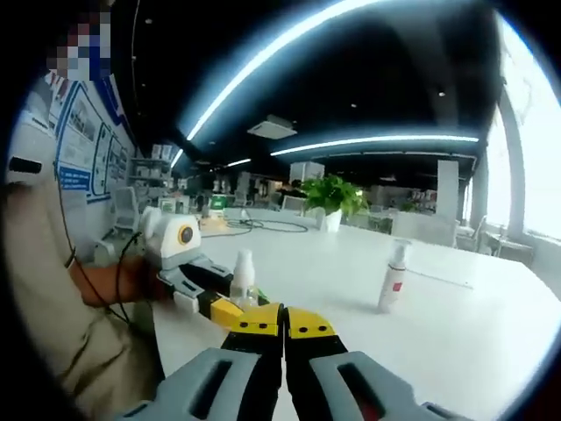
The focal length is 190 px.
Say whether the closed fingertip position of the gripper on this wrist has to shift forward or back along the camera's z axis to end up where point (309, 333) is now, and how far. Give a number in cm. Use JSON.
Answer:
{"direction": "back", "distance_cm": 5.6}

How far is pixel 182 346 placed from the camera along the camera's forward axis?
145mm

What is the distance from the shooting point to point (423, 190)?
427.2cm

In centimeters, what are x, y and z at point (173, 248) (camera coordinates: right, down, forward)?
(-14.4, 4.1, 19.9)

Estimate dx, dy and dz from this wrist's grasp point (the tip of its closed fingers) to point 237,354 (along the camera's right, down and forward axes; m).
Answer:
(-0.029, -0.006, -0.076)

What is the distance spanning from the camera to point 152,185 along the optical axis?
4226 millimetres

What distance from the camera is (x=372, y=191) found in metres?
5.012

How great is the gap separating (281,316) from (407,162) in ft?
18.002

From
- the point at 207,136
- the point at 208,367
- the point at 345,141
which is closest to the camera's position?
the point at 208,367

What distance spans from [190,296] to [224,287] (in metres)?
0.057

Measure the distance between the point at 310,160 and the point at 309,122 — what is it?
68.47 inches

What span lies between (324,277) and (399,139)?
433.0 centimetres

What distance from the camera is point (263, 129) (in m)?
4.182

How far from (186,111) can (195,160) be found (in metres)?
1.863

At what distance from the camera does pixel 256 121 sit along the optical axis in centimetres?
392.9

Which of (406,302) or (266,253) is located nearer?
(406,302)

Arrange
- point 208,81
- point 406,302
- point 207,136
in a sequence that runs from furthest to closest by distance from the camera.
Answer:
point 207,136
point 208,81
point 406,302

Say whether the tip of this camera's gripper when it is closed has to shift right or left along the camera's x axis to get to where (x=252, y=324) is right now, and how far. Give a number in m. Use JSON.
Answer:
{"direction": "left", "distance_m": 0.028}

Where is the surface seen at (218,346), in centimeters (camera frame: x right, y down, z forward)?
(-7.8, 14.8, 16.1)

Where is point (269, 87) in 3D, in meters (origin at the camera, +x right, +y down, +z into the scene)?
(-0.313, -2.231, 2.649)

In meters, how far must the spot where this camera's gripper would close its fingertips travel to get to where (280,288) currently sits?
0.213

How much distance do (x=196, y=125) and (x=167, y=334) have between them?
5021 millimetres

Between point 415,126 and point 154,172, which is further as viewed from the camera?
point 154,172

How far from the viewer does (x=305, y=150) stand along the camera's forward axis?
4.931m

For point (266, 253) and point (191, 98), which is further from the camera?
point (191, 98)

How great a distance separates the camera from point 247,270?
0.615ft

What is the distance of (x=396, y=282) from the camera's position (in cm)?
23.7
